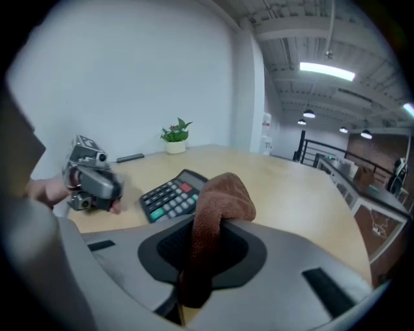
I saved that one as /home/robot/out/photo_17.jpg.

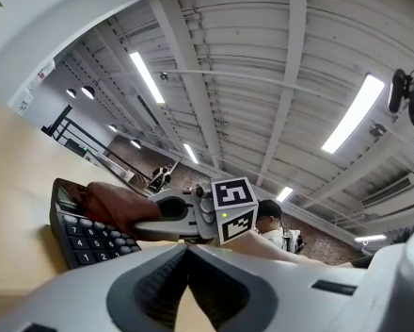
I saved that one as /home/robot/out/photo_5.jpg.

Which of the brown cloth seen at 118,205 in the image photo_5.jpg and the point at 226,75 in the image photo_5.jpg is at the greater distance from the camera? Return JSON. {"estimate": "point at 226,75 in the image photo_5.jpg"}
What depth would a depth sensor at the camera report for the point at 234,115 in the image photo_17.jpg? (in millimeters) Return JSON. {"estimate_mm": 1243}
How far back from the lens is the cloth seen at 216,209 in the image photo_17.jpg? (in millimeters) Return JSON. {"estimate_mm": 89}
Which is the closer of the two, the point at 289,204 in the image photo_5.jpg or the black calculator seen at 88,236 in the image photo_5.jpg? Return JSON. {"estimate": "black calculator seen at 88,236 in the image photo_5.jpg"}
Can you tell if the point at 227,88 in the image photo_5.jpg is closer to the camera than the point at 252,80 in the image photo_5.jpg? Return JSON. {"estimate": false}
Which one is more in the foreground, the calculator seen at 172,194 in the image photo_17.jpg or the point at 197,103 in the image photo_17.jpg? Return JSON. {"estimate": "calculator seen at 172,194 in the image photo_17.jpg"}
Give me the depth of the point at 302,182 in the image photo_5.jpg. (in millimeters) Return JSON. {"estimate_mm": 3791}
